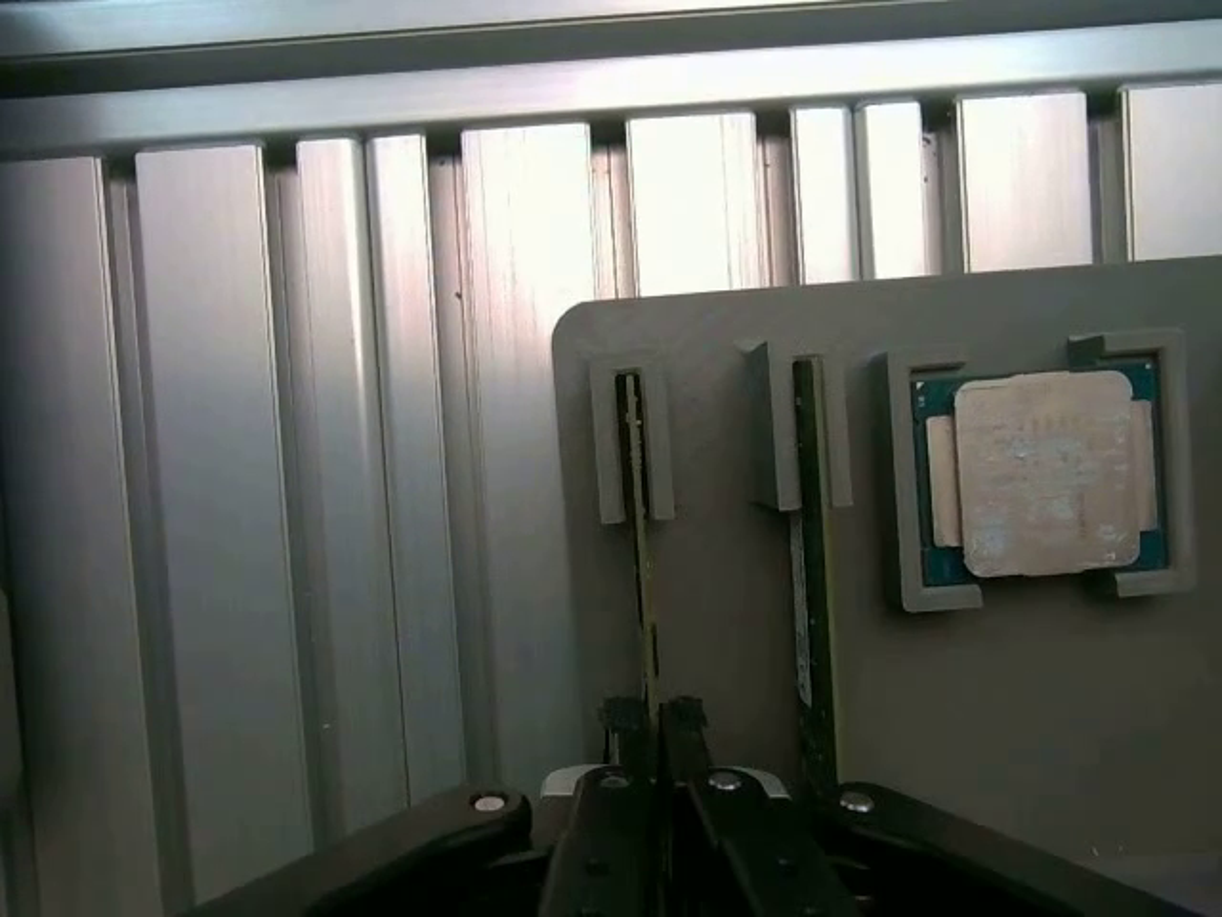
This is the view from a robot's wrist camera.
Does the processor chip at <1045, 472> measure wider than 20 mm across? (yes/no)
yes

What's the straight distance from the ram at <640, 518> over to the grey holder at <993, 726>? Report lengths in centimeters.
10.1 cm

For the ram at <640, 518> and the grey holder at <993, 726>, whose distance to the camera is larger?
the grey holder

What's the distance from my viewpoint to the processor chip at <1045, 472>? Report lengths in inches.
6.3 in

